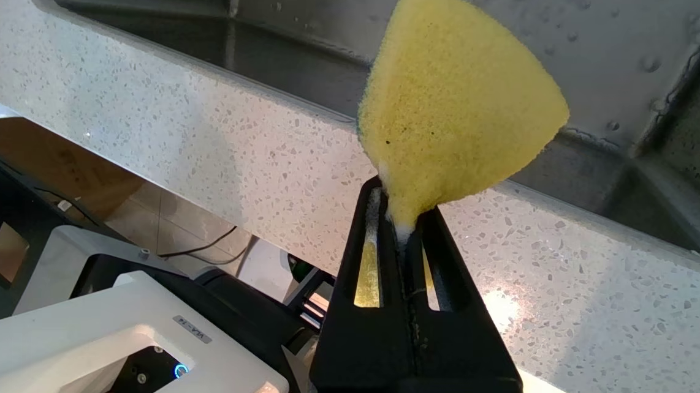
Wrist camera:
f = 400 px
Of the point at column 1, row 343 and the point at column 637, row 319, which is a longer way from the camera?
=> point at column 1, row 343
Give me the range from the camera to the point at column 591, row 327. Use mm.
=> 210
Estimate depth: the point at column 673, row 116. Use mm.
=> 337
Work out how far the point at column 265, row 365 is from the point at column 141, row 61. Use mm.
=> 275
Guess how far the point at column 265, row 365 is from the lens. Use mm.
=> 367
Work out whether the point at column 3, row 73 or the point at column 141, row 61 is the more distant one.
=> point at column 3, row 73
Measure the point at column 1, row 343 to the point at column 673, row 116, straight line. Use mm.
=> 533
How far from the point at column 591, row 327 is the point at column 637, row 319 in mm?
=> 22
